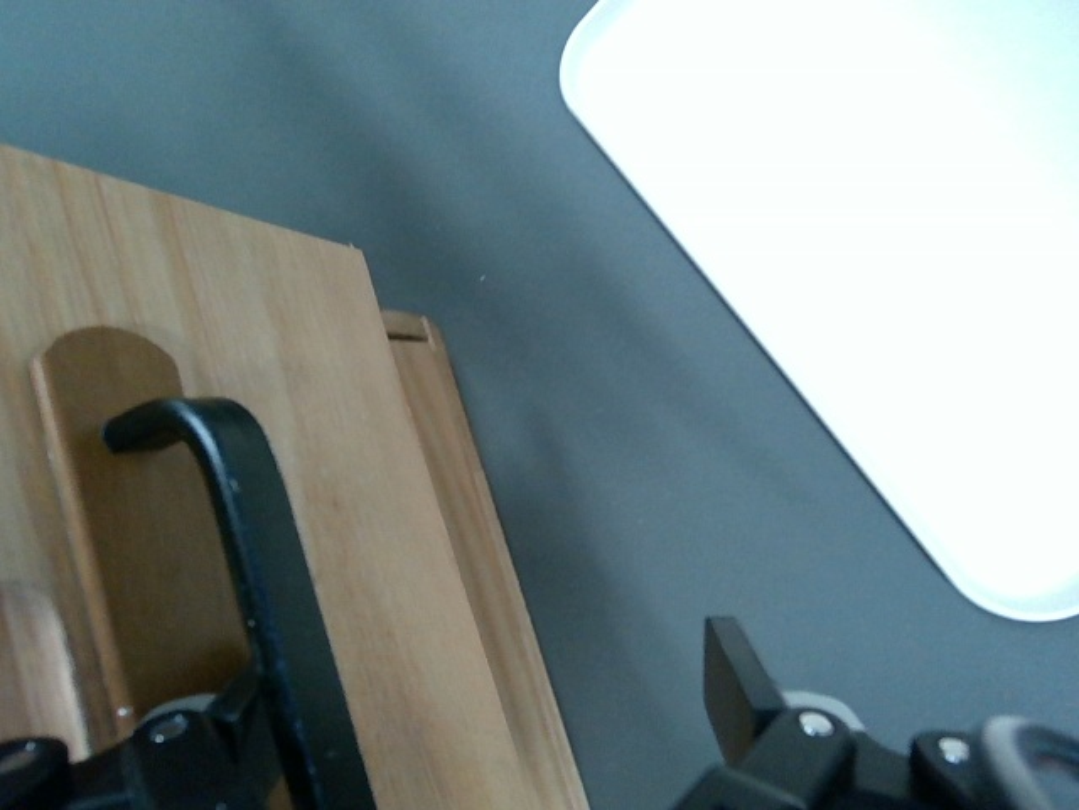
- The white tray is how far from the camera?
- The white tray sits about 31.4 centimetres away.
